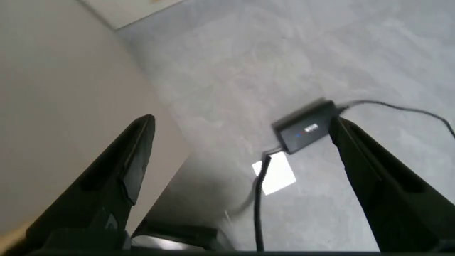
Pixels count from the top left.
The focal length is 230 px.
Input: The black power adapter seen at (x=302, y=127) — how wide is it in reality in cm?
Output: 10.7 cm
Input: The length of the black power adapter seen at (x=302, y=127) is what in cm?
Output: 21.0 cm
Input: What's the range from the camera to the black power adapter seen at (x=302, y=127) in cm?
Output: 72.0 cm
